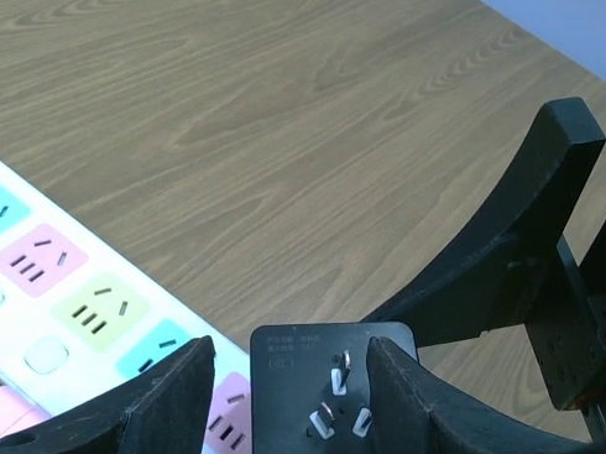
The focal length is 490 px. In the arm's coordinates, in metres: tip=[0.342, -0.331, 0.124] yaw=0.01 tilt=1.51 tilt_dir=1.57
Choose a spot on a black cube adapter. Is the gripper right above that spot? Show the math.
Black cube adapter: pixel (313, 453)
Spot straight below the gripper: (282, 371)
Error right in the image ≈ 0.011 m
Error up in the image ≈ -0.026 m
Image right, in the arm's axes = (cos(yaw), sin(yaw)) = (cos(0.01), sin(0.01)) = (1.000, 0.010)
Image up, in the arm's axes = (-sin(yaw), cos(yaw)) = (-0.010, 1.000)
Move = error right × image right + error up × image up = 0.011 × (1.000, 0.010) + (-0.026) × (-0.010, 1.000) = (0.011, -0.026) m
Target = tip + move = (0.342, -0.331) + (0.011, -0.026) = (0.353, -0.357) m
Distance to move = √(0.011² + (-0.026)²) = 0.028 m
Lined up (within 0.02 m)? 0.028 ≥ 0.02, so no
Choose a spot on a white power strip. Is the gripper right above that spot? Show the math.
White power strip: pixel (22, 286)
Spot straight below the gripper: (282, 371)
Error right in the image ≈ -0.116 m
Error up in the image ≈ 0.060 m
Image right, in the arm's axes = (cos(yaw), sin(yaw)) = (cos(0.01), sin(0.01)) = (1.000, 0.010)
Image up, in the arm's axes = (-sin(yaw), cos(yaw)) = (-0.010, 1.000)
Move = error right × image right + error up × image up = -0.116 × (1.000, 0.010) + 0.060 × (-0.010, 1.000) = (-0.117, 0.059) m
Target = tip + move = (0.342, -0.331) + (-0.117, 0.059) = (0.225, -0.272) m
Distance to move = √((-0.117)² + 0.059²) = 0.131 m
Lined up (within 0.02 m)? 0.131 ≥ 0.02, so no
